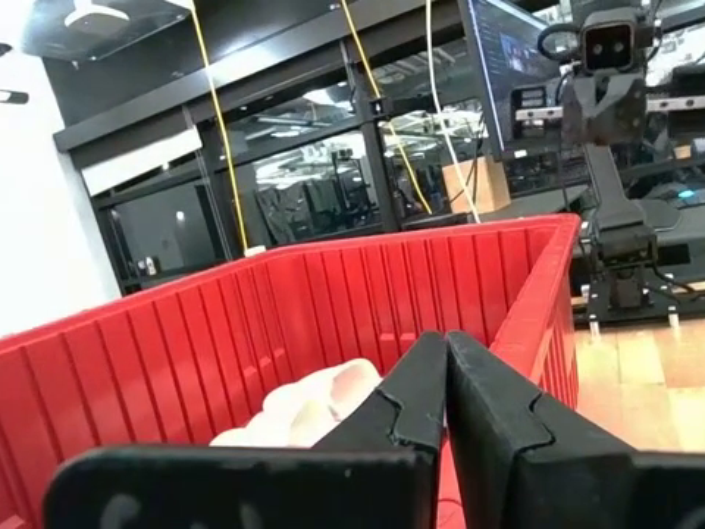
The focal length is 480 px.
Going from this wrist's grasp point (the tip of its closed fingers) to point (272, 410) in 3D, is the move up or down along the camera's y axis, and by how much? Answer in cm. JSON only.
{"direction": "down", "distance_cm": 13.8}

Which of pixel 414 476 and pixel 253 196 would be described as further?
pixel 253 196

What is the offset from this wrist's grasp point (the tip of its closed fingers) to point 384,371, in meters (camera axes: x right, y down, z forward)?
(0.027, 0.139, 0.599)

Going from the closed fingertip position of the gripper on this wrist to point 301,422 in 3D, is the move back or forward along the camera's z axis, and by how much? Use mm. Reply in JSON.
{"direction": "forward", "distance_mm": 383}

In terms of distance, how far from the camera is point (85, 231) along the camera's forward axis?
4.42 metres

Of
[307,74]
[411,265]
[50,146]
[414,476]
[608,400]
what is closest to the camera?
[414,476]

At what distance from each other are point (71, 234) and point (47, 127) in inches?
35.26

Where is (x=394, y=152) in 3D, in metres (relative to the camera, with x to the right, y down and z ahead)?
(0.276, -0.723, 3.063)

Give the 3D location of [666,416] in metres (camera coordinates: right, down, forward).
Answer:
(0.318, 0.155, 0.448)

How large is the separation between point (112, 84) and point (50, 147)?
0.80m

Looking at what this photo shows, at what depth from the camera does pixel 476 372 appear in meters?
0.08

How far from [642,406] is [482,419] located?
521 mm

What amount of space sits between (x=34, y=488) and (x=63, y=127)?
4606 mm

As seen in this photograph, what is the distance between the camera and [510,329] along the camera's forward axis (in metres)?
0.24

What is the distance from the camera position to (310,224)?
3.71 m

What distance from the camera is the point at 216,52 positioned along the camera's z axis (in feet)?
11.65

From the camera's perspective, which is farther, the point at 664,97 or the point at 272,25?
the point at 272,25

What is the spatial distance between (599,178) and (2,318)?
434.5cm

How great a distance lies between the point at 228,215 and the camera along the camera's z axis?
12.430 feet

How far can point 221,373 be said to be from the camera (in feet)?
1.97

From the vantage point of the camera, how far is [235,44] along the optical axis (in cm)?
347.5

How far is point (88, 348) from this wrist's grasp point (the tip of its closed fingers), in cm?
44.6

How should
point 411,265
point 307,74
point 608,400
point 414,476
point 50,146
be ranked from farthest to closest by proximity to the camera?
point 50,146 → point 307,74 → point 411,265 → point 608,400 → point 414,476

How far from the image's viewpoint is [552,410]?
0.06 metres

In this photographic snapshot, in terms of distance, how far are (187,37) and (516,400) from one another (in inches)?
163.29

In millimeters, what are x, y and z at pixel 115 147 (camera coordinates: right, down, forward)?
(-1919, -951, 4074)
